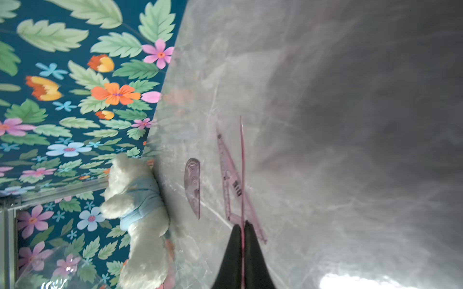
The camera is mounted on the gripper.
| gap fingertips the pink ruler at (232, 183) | 0.101 m. |
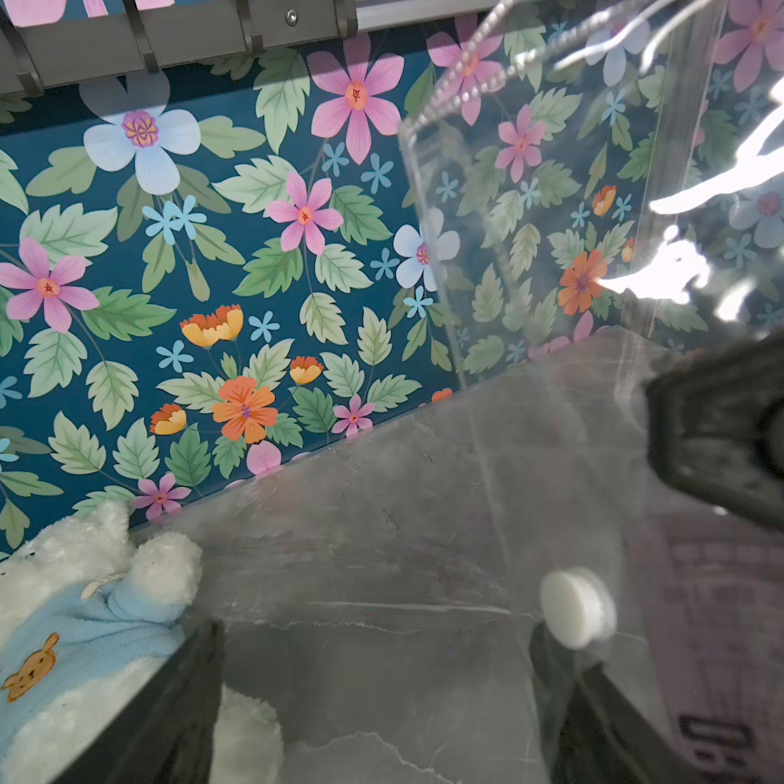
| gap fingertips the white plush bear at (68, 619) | 0.314 m. |
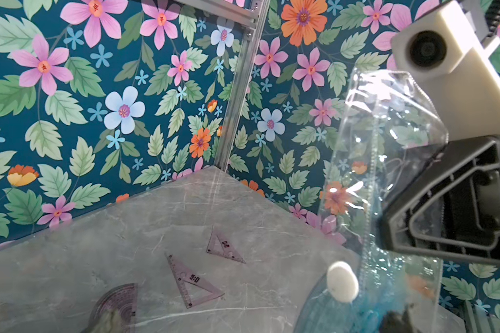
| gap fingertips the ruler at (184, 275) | 0.410 m. |
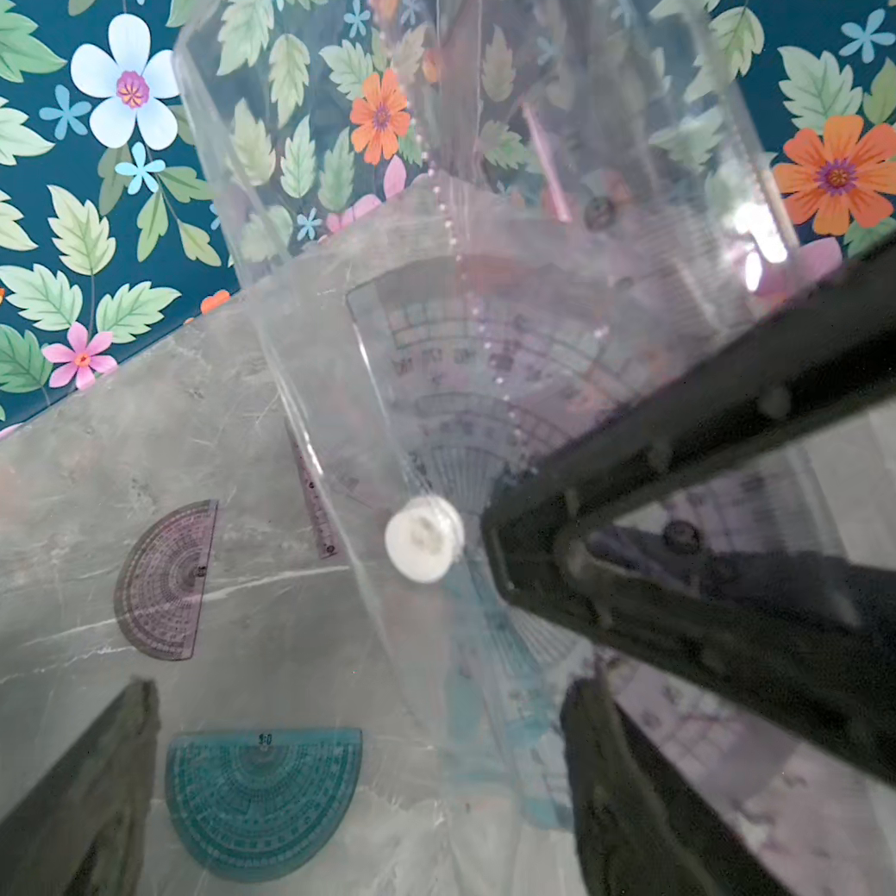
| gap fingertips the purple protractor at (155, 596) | 0.303 m. |
